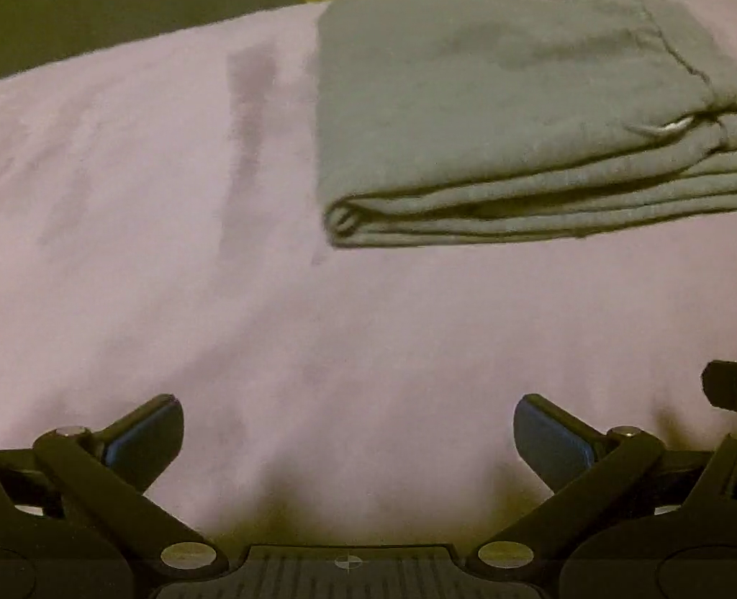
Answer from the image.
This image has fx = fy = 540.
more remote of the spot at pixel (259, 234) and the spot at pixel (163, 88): spot at pixel (163, 88)
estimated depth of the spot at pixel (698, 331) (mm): 273
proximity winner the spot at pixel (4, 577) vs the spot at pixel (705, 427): spot at pixel (4, 577)
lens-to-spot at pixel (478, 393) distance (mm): 262
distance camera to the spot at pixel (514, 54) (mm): 352
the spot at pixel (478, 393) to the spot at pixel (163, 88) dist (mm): 361
